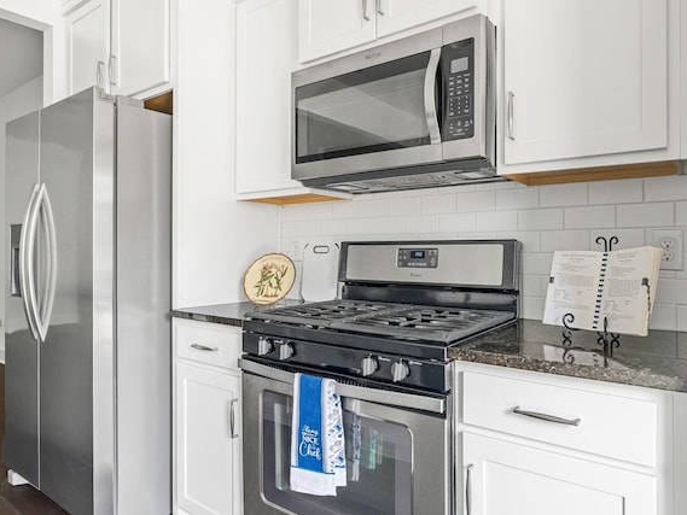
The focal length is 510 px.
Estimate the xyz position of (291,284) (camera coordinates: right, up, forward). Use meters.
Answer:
(-0.24, -0.12, 2.37)

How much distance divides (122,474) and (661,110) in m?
2.26

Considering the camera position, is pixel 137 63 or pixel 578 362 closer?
pixel 578 362

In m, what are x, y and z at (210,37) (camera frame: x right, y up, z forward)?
(-0.61, 1.00, 2.31)

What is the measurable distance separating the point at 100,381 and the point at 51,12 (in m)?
2.11

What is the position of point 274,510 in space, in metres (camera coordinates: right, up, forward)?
(-0.24, -0.86, 1.73)

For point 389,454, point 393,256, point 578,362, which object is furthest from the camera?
point 393,256

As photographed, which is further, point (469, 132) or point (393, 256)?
point (393, 256)

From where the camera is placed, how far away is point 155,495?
217cm

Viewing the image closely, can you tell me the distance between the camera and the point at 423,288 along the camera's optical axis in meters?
2.05

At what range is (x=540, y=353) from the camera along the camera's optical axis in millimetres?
1270

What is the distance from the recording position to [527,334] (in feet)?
5.11

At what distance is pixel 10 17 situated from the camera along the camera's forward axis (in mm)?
2663

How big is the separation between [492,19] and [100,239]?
164 centimetres

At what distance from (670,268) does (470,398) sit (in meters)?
0.83

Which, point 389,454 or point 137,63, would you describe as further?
point 137,63

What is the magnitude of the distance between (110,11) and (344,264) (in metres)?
1.74

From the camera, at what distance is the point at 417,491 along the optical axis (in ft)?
4.59

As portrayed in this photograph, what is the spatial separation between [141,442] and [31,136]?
147cm

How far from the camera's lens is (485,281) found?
1.90 meters

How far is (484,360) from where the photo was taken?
1.29 meters

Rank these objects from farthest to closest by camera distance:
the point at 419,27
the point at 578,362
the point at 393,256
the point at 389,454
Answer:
the point at 393,256, the point at 419,27, the point at 389,454, the point at 578,362

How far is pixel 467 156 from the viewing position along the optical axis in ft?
5.23
